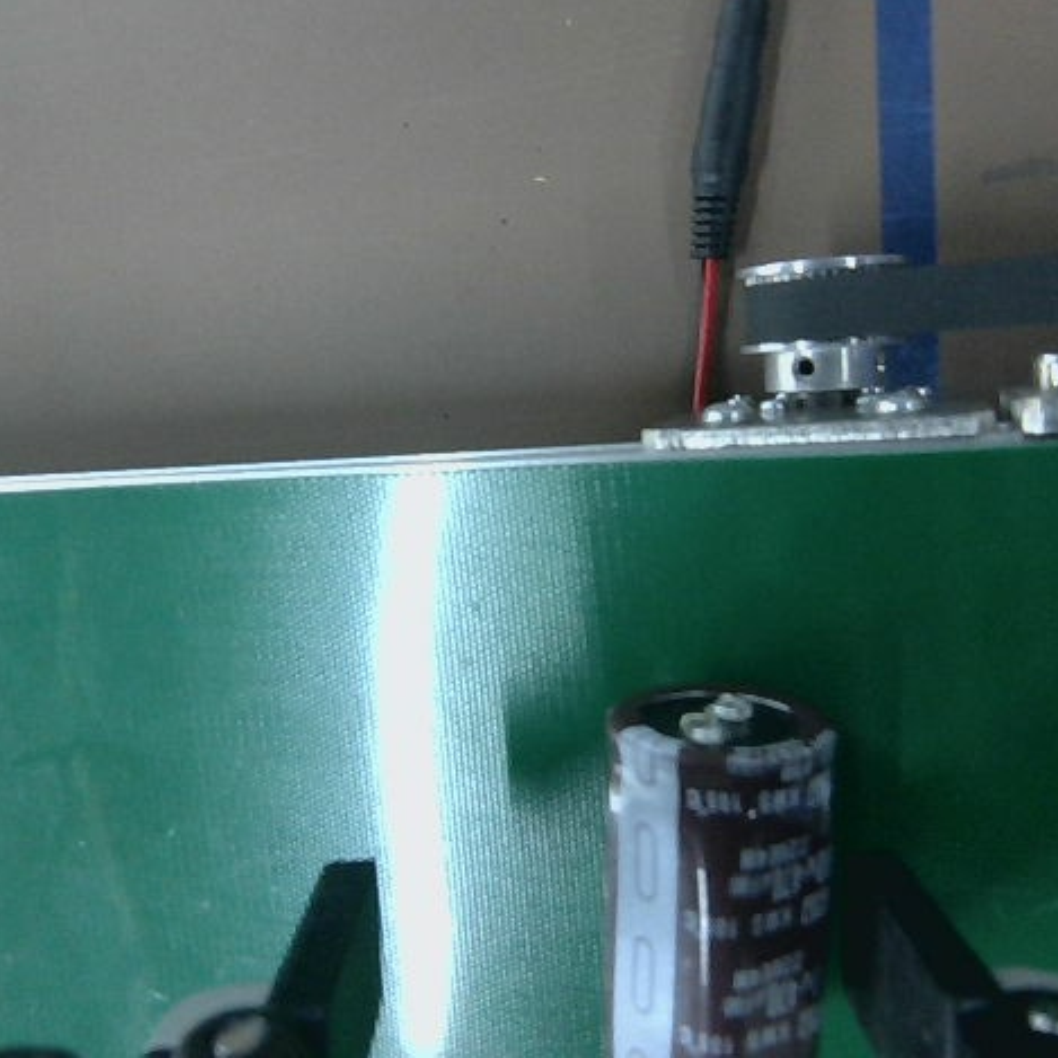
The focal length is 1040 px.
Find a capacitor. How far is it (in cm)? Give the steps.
Location: (720, 876)
Opposite edges: (607, 874), (833, 874)
Span in the image = 833 - 607 = 226 px
True span ≈ 3.0 cm
Distance = focal length * true span / span in the image = 1040 * 3.0 / 226 = 13.8 cm
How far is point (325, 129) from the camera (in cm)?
23.4
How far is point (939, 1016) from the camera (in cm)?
11.2
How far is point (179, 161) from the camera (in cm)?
24.6
